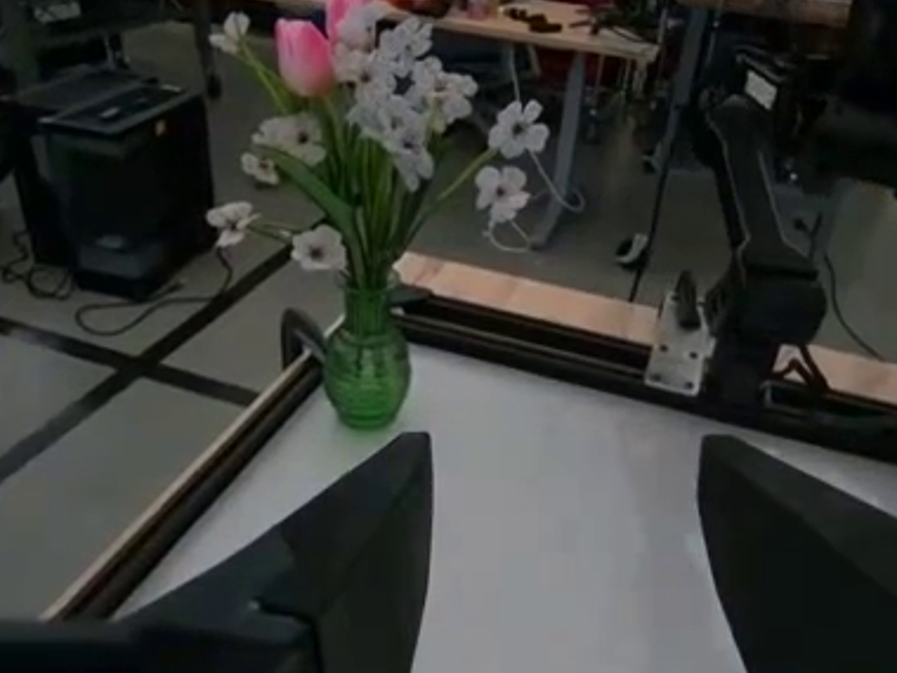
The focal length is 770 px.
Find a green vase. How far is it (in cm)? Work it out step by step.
Position in the image: (367, 369)
Opposite edges: (326, 357), (409, 357)
Apparent size = 409 − 326 = 83 px
Real size ≈ 6.7 cm
Distance = focal length × real size ÷ apparent size = 770 × 6.7 ÷ 83 = 62.2 cm
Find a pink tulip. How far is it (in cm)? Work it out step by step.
Position in the image: (303, 50)
Opposite edges: (300, 22), (309, 97)
Apparent size = √((309 − 300)² + (97 − 22)²) = 76 px
Real size ≈ 4.2 cm
Distance = focal length × real size ÷ apparent size = 770 × 4.2 ÷ 76 = 42.6 cm
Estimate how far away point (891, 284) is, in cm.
297.2
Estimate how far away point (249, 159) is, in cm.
49.5
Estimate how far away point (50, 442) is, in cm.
180.8
